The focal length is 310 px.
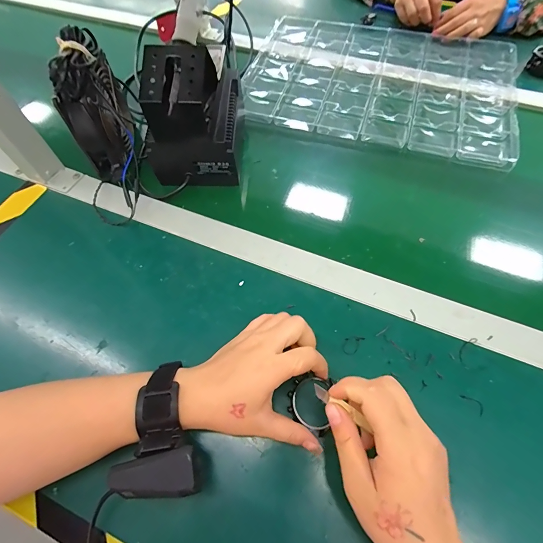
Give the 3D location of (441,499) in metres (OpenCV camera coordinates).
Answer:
(0.113, 0.152, 0.209)

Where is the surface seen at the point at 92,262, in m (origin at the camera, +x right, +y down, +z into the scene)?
(-0.222, -0.011, 0.390)

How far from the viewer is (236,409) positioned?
26.0 cm

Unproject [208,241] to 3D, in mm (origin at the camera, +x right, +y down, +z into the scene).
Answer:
(-81, -38, 403)

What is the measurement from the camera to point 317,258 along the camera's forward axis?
0.375 m

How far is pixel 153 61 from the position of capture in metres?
0.339

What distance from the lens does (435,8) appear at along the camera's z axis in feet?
1.972

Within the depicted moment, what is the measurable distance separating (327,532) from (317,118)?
0.521 m

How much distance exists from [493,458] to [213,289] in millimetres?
315

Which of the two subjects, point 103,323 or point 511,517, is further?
point 103,323

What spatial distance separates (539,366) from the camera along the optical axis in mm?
311

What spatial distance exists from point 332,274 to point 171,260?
0.195 metres

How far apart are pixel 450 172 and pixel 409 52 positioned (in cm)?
28.5

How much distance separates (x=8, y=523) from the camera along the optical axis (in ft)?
2.965

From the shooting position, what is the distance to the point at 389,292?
1.167 feet

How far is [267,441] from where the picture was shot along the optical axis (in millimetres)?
291

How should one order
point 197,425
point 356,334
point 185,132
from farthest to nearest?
point 185,132
point 356,334
point 197,425

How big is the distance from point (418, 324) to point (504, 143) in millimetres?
343

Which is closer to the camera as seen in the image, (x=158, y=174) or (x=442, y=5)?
(x=158, y=174)

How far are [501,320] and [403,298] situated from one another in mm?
101

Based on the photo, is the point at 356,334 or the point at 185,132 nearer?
the point at 356,334

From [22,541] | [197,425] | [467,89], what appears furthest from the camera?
[22,541]

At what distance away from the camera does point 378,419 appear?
21.8cm
